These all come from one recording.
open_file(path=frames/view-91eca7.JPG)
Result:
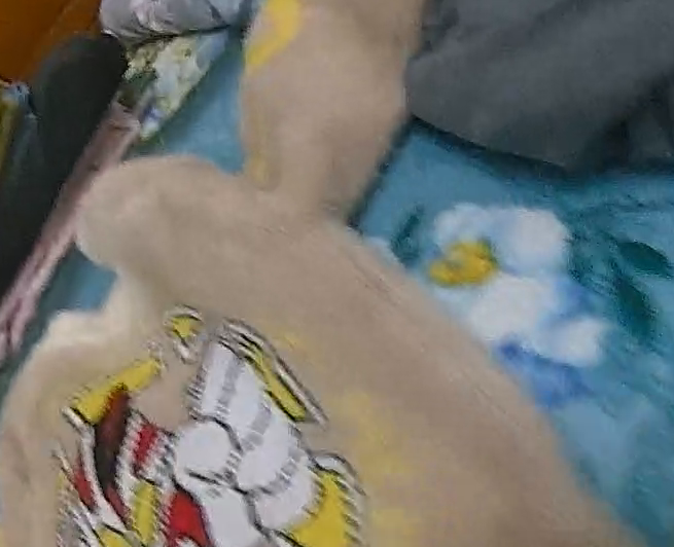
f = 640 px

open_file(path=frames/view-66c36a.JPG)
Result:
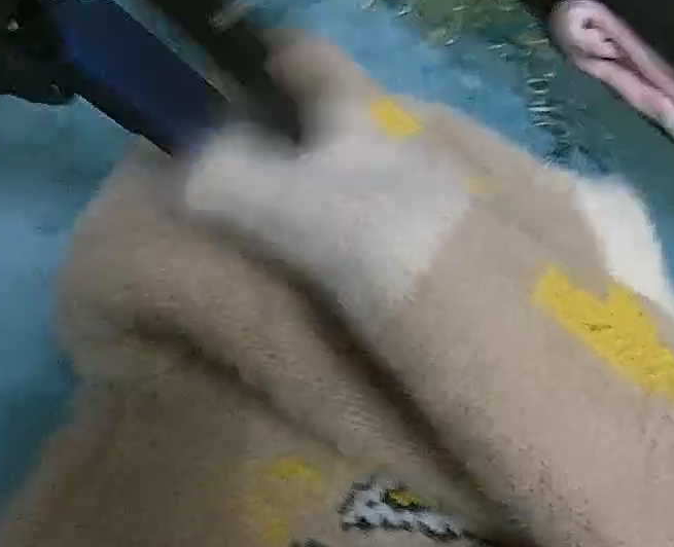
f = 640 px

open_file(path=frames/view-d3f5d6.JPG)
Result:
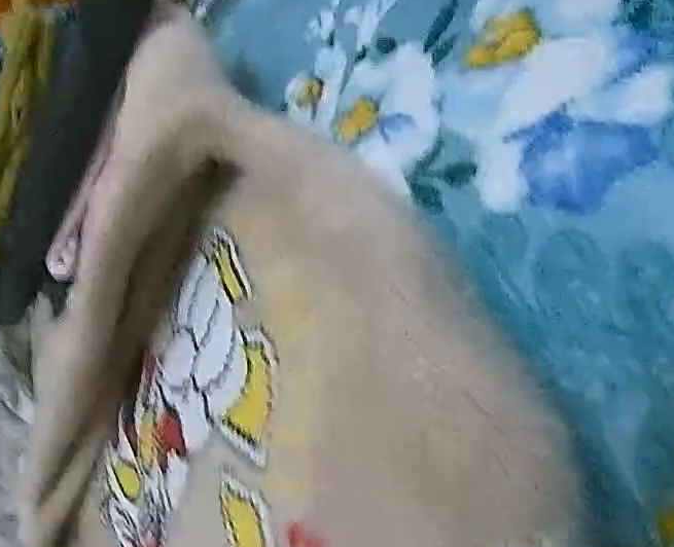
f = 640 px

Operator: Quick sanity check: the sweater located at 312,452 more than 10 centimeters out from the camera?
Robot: yes
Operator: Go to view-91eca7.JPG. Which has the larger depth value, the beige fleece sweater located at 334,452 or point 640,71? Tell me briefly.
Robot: The beige fleece sweater located at 334,452.
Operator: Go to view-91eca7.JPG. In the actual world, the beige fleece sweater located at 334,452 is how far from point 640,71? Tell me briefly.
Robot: Looks like 15.4 centimeters.
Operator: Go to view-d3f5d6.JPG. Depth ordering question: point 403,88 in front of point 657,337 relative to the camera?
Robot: no
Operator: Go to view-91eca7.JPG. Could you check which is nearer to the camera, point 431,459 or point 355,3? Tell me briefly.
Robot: Going with point 431,459.
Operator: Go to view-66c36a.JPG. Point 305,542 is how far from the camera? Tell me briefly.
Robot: I'd estimate 13.5 centimeters.
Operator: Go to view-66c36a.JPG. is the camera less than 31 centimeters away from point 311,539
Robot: yes
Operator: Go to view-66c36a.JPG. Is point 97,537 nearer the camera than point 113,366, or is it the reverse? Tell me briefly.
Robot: Point 97,537 is closer.
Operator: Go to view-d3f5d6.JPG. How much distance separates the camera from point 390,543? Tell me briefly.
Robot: That's 13.6 centimeters.
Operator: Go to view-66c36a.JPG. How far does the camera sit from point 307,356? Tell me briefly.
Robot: About 14.6 centimeters from the camera.
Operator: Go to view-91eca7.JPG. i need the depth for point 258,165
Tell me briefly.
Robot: That's 31.5 centimeters.
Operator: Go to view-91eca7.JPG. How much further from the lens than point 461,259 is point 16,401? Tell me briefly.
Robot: Roughly 16.3 centimeters farther from the camera.
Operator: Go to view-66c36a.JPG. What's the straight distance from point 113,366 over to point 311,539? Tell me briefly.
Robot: It's about 6.7 centimeters.
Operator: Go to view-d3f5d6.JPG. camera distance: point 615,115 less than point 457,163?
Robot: yes
